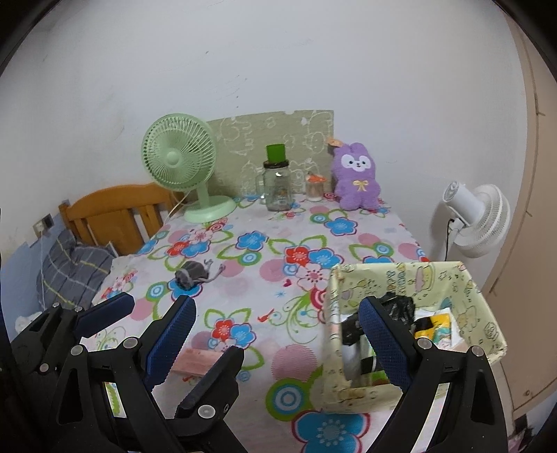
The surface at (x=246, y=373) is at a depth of 23.1 cm.
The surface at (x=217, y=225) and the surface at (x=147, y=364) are 53.6 cm apart.
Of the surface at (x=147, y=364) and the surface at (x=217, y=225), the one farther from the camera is the surface at (x=217, y=225).
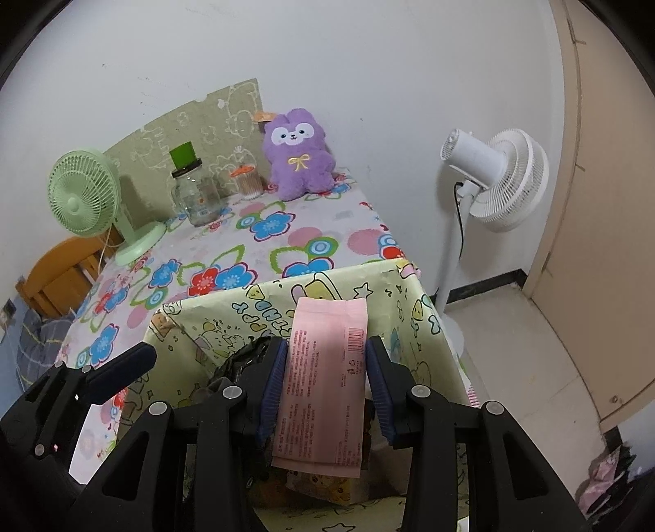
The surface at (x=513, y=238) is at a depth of 87.1 cm.
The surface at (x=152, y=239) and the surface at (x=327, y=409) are 61.1 cm apart.
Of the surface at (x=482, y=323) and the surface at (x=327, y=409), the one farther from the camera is the surface at (x=482, y=323).
